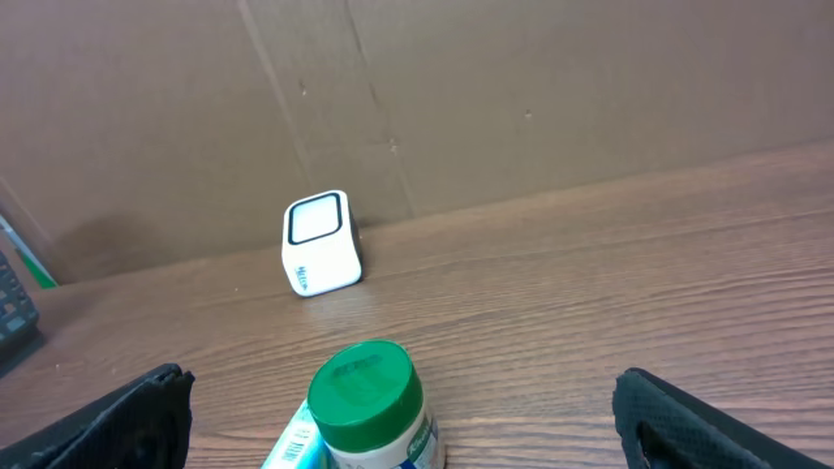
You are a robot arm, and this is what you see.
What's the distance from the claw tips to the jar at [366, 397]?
Distance is 15.6 centimetres.
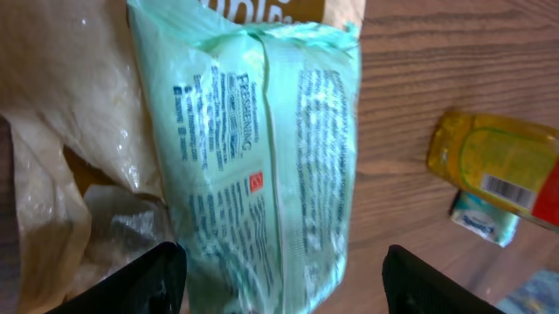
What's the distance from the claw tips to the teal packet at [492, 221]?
Distance is 27.7 centimetres.
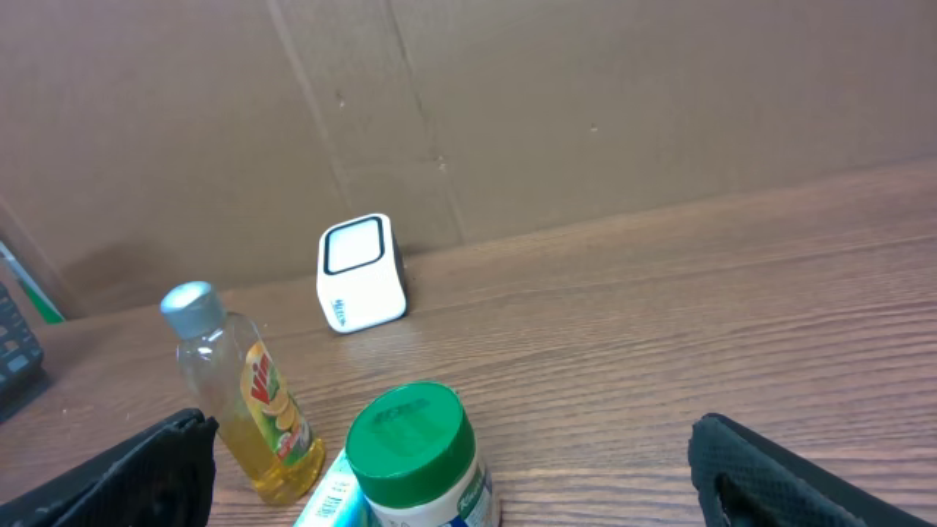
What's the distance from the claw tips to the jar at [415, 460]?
Distance is 14.9 centimetres.
